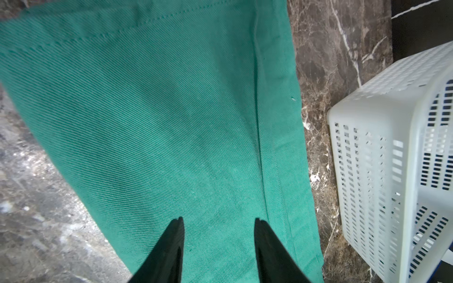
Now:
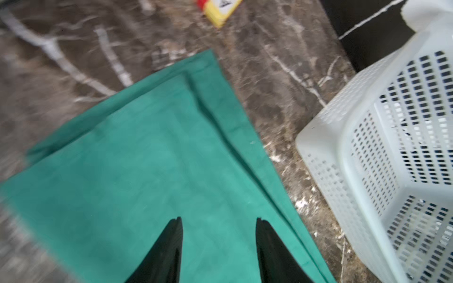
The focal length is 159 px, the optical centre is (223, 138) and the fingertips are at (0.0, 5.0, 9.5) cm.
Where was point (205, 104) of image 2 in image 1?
[258, 35]
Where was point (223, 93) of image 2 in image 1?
[282, 29]
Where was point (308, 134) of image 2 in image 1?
[350, 106]
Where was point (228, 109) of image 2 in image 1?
[281, 52]
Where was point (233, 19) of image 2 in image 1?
out of view
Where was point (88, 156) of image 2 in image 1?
[119, 43]
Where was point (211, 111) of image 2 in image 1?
[262, 46]
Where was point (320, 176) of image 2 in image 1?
[340, 153]
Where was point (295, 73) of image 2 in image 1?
[347, 39]
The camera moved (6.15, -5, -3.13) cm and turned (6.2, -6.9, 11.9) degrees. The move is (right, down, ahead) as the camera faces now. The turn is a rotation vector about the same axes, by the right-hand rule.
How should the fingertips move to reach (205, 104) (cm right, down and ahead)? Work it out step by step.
In image 1: (258, 35)
Lens distortion: small
Without the rotation = (258, 35) rotated by (-6.2, 6.9, -11.9) degrees = (256, 49)
Disparity in y = 49 − 104 = -55 px
Pixels from centre = 49 − 138 = -89 px
Depth = (focal length × move down − pixels from centre × move ahead) / disparity = (159 × (-5) − (-89) × (-3.13)) / (-55) = (-795 − 278.57) / (-55) = -1073.57 / (-55) = 19.5 cm
Right of the camera ≈ -2.2 cm
Down from the camera ≈ -3.8 cm
Offset = (right, down, depth) − fingertips = (-2.2, -3.8, 19.5) − (0.0, 5.0, 9.5) = (-2.2, -8.8, 10.0) cm
Between the fingers? no
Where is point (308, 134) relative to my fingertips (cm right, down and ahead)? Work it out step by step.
In image 1: (350, 106)
Lens distortion: small
Without the rotation = (350, 106) rotated by (-6.2, 6.9, -11.9) degrees = (372, 92)
Disparity in x = 372 − 308 = 64 px
Pixels from centre = 372 − 223 = 149 px
Depth = (focal length × move right − pixels from centre × move ahead) / disparity = (159 × 6.15 − 149 × (-3.13)) / 64 = (977.85 − (-466.37)) / 64 = 1444.22 / 64 = 22.6 cm
Right of the camera ≈ 12.2 cm
Down from the camera ≈ -0.4 cm
Offset = (right, down, depth) − fingertips = (12.2, -0.4, 22.6) − (0.0, 5.0, 9.5) = (12.2, -5.4, 13.1) cm
Between the fingers? no
